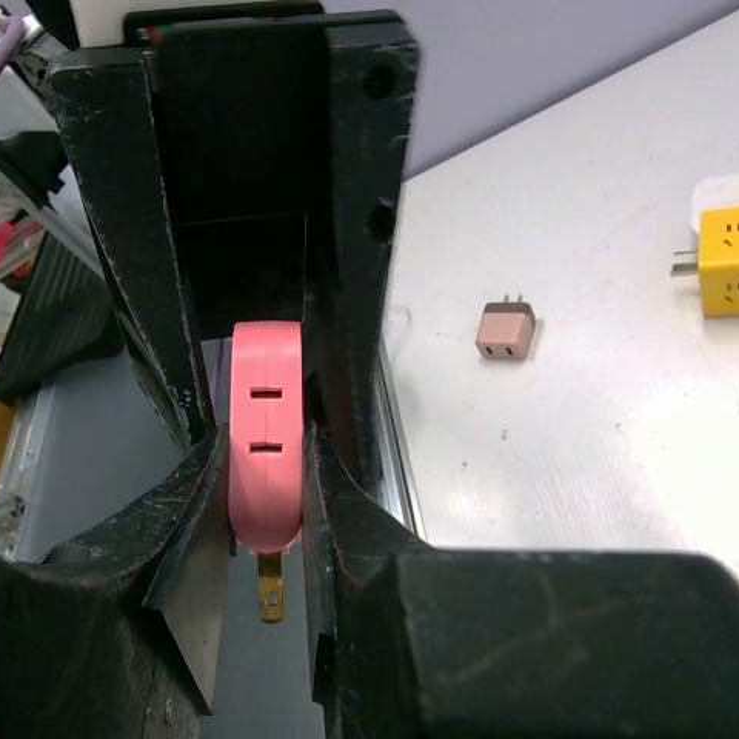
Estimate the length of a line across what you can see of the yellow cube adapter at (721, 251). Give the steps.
Physical span ≈ 7.8 cm
Endpoints: (721, 210), (721, 316)
Apparent span = 316 − 210 = 106 px
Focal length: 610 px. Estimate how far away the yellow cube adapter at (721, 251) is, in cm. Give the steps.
Distance from the camera = focal length × physical span ÷ apparent span = 610 × 7.8 ÷ 106 = 44.9 cm
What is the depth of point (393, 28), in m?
0.137
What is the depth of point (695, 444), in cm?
41.8
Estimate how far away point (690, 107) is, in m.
0.587
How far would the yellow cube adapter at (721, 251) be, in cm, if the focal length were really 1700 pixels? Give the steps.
Distance from the camera = focal length × physical span ÷ apparent span = 1700 × 7.8 ÷ 106 = 125.1 cm
